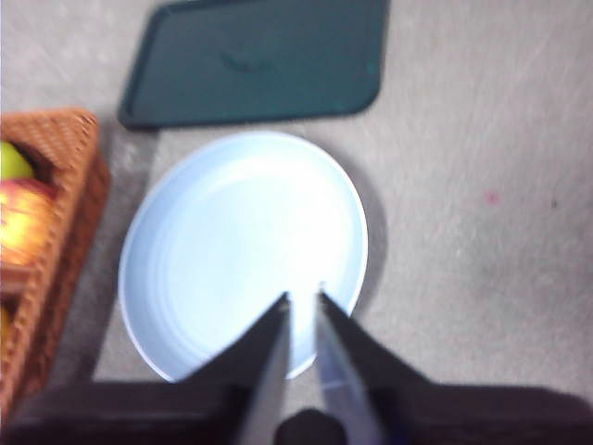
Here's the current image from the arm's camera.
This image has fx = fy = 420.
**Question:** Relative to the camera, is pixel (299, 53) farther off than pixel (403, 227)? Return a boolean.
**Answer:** True

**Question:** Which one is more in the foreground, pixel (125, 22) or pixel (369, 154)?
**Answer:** Pixel (369, 154), by the look of it.

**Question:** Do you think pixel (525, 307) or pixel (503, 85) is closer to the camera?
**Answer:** I'd say pixel (525, 307).

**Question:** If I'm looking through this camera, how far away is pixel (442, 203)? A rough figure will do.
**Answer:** Pixel (442, 203) sits about 12 inches away.

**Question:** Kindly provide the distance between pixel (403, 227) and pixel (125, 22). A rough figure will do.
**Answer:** They're about 16 inches apart.

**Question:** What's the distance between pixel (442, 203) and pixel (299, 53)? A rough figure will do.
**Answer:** About 8 inches, straight-line.

